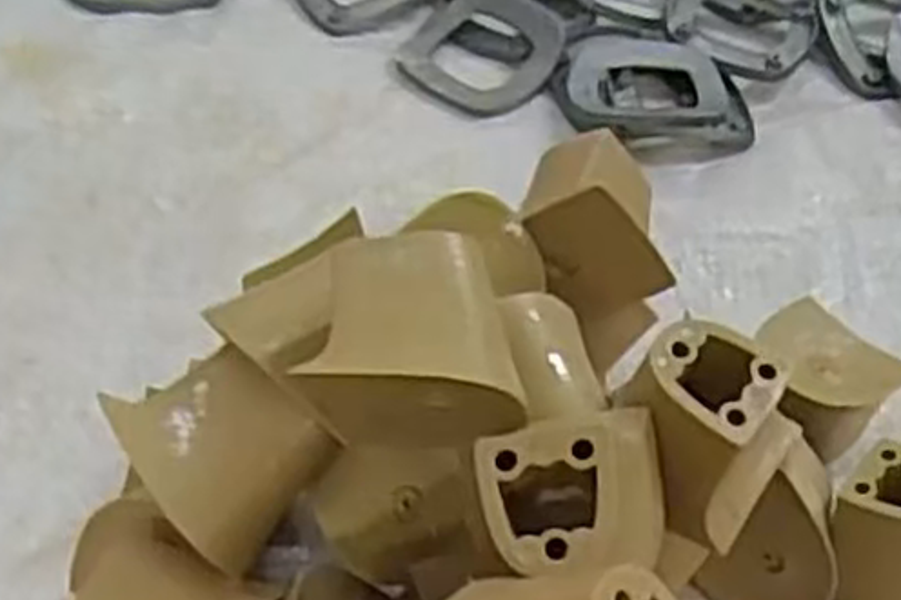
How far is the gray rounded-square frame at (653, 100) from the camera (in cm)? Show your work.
Endpoints: (552, 91), (752, 117)
Real size ≈ 8.0 cm
Apparent size = √((752 - 552)² + (117 - 91)²) = 202 px
Focal length ≈ 1290 px
Distance from the camera = focal length × real size / apparent size = 1290 × 8.0 / 202 = 51.1 cm
